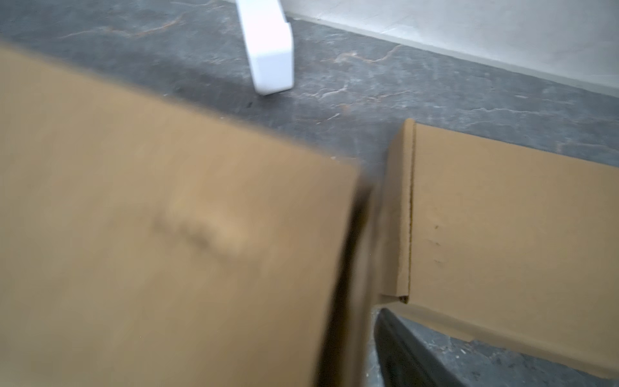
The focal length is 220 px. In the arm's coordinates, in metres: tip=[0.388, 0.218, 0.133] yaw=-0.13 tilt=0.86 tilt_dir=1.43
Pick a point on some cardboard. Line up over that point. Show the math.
Cardboard: pixel (512, 252)
Where the gripper would land: (292, 302)
Offset right in the picture ≈ 0.176 m
Offset up in the picture ≈ 0.035 m
Picture right, in the arm's axes = (cos(yaw), sin(yaw)) = (cos(-0.13), sin(-0.13)) = (0.992, -0.130)
Picture up, in the arm's axes = (-sin(yaw), cos(yaw)) = (0.130, 0.992)
Move = offset right * picture right + offset up * picture up = 0.176 * (0.992, -0.130) + 0.035 * (0.130, 0.992) = (0.179, 0.012) m
Goal = tip + move = (0.388, 0.218) + (0.179, 0.012) = (0.567, 0.230) m
Distance to move = sqrt(0.179^2 + 0.012^2) = 0.179 m
Already lined up (within 0.02 m)? 0.179 >= 0.02, so no
